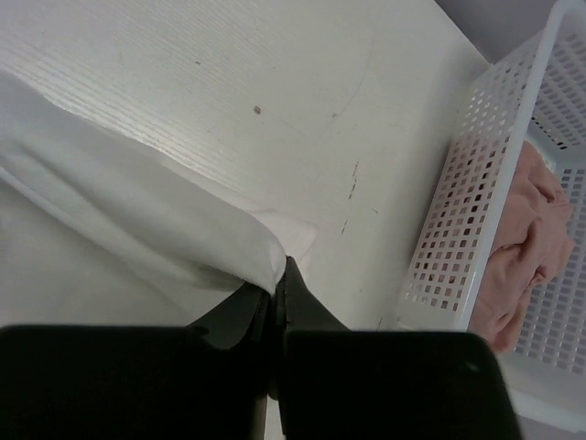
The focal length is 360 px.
point 537,29 range from camera: 37 cm
depth of point 247,38: 28 cm
point 533,30 z-depth: 37 cm
measured distance point 247,38 to point 176,75: 7 cm
closer: point 176,75 or point 542,345: point 176,75
distance from camera to point 323,60: 31 cm
camera depth of point 340,57: 32 cm
